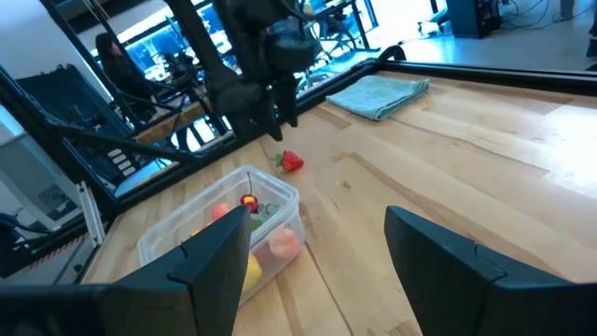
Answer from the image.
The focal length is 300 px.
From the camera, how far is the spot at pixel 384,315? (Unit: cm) 23.5
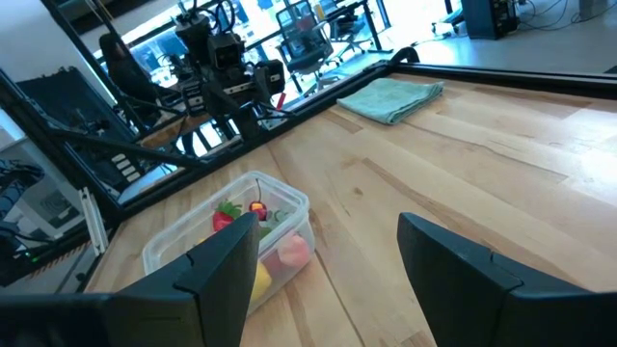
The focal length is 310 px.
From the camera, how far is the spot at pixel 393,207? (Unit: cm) 34.8
